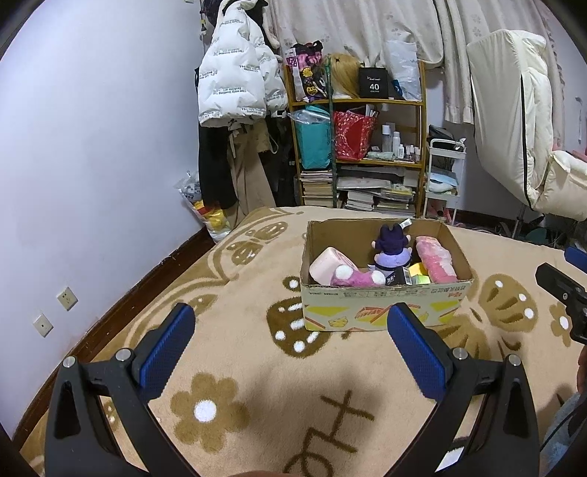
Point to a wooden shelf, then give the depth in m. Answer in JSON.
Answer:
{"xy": [381, 163], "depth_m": 1.060}

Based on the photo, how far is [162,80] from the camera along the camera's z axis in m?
0.880

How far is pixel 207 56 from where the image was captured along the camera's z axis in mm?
720

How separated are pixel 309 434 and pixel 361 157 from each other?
1.156 m

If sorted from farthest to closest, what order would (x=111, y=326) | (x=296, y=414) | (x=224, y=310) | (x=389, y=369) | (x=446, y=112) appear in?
(x=446, y=112) > (x=111, y=326) > (x=224, y=310) > (x=389, y=369) > (x=296, y=414)

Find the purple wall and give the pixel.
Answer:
(91,164)

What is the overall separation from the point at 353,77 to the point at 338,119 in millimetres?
250

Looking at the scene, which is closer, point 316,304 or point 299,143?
point 316,304

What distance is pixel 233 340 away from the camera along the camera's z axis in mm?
329

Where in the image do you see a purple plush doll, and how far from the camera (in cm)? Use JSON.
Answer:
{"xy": [392, 249], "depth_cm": 35.1}

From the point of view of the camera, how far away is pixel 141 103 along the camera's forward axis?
0.829 m

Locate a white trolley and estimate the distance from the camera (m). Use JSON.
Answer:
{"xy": [443, 175], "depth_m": 1.004}

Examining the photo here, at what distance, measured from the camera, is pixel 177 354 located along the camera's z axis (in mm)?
81

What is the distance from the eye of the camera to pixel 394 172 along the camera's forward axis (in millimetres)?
1127

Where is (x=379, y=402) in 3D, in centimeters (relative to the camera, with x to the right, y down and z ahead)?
(11.1, 21.0, 22.4)

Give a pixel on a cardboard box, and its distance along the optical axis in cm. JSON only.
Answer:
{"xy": [384, 305], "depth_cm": 27.5}

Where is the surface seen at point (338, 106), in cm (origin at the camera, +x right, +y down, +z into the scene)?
(23.2, -67.1, 101.1)

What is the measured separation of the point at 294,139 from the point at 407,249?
0.964 meters

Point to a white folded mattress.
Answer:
(517, 127)

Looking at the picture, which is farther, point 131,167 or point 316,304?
point 131,167

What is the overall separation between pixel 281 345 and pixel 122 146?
1125mm

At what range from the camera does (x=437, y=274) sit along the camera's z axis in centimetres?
28.5

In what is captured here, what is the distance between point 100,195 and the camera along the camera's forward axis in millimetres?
766
